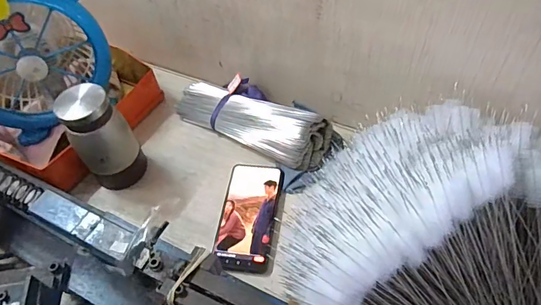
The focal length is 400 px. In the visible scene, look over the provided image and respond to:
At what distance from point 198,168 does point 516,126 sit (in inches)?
17.11

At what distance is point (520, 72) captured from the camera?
462 mm

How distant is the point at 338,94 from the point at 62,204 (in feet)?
1.36

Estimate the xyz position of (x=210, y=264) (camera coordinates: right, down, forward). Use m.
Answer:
(-0.054, 0.101, 0.356)

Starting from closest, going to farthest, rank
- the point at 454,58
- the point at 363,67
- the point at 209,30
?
the point at 454,58
the point at 363,67
the point at 209,30

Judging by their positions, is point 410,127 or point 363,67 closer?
point 410,127

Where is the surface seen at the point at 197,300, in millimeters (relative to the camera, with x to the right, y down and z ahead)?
(-62, 126, 337)

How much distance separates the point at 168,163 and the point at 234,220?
155 mm

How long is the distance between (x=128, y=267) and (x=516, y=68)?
0.47 meters

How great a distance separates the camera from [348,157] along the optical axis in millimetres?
524

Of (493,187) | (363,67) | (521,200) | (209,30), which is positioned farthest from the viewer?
(209,30)

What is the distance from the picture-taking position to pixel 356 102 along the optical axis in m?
0.61

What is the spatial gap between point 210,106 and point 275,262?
28.4 centimetres

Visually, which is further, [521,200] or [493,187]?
[521,200]

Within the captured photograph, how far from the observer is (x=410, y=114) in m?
0.51

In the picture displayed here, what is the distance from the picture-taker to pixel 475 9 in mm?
438

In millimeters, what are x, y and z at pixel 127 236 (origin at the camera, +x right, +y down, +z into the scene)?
(-137, 80, 378)

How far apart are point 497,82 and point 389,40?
0.14 metres

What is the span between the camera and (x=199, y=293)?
34.0 centimetres

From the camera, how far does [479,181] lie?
1.314 ft

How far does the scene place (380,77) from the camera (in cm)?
56.2

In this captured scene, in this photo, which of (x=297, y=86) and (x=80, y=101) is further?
(x=297, y=86)

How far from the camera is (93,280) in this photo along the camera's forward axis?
0.46 m
